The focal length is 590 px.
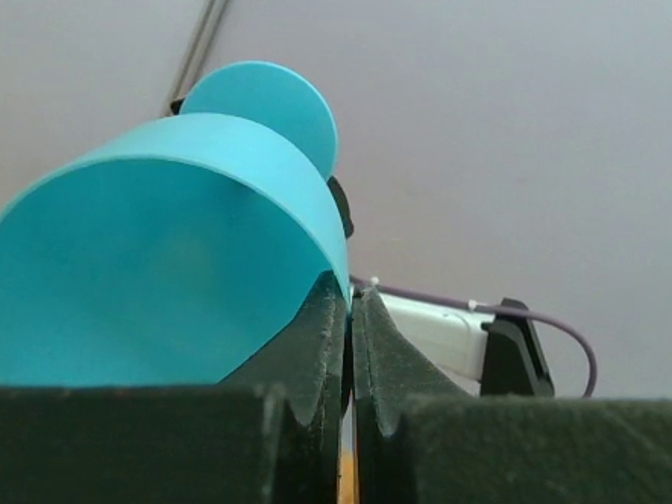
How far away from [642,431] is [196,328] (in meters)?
0.153

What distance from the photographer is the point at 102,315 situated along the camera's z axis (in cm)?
15.8

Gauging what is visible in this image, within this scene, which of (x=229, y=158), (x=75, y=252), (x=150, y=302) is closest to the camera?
(x=229, y=158)

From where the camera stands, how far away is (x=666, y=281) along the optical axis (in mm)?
737

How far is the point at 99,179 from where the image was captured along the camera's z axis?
15.1 cm

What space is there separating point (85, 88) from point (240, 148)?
861 millimetres

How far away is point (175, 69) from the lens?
101.0 centimetres

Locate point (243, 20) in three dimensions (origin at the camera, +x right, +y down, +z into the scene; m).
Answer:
(-0.153, -0.381, 0.958)

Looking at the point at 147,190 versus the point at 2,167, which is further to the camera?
the point at 2,167

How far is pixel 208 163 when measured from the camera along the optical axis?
116 millimetres

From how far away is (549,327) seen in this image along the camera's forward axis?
817 mm

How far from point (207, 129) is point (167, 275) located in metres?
0.053

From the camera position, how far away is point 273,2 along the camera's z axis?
0.925 metres

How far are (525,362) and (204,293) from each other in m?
0.380

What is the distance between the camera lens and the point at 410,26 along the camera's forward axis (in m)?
0.828

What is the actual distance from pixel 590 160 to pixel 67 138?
0.768m

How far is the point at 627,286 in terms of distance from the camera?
2.498 ft

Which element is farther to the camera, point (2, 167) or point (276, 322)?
point (2, 167)

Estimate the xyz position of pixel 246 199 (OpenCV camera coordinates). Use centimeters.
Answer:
(-2.7, -1.6, 18.0)

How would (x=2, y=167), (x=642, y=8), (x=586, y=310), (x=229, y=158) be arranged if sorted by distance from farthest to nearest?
(x=2, y=167), (x=586, y=310), (x=642, y=8), (x=229, y=158)

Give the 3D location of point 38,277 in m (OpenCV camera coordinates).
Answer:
(-0.069, 0.006, 0.140)

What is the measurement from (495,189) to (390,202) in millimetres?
162
